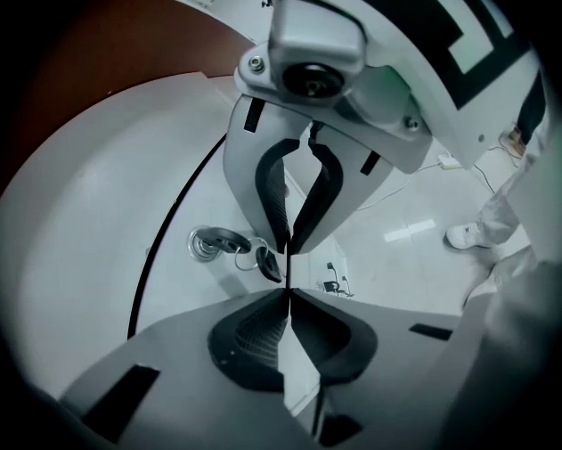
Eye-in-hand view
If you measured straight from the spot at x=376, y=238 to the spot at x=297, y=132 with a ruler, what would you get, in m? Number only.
0.679
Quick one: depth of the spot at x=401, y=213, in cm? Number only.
54.0
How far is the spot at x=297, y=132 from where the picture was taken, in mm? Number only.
77
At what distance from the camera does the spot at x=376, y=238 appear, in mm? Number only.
570
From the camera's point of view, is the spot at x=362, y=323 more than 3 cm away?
yep
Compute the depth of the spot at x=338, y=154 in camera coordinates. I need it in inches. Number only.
3.3
